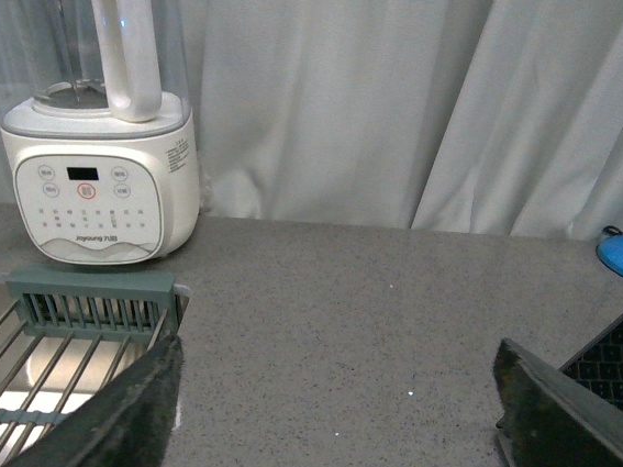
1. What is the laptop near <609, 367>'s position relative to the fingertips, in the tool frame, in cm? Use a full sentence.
The move that takes the tool tip to the laptop near <609, 367>, in its own frame, is 18.2 cm to the right, 11.7 cm down and 12.0 cm forward.
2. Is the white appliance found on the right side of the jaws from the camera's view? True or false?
False.
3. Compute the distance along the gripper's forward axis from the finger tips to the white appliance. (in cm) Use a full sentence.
Measured along the approach axis, the fingertips are short of the white appliance by 36.9 cm.
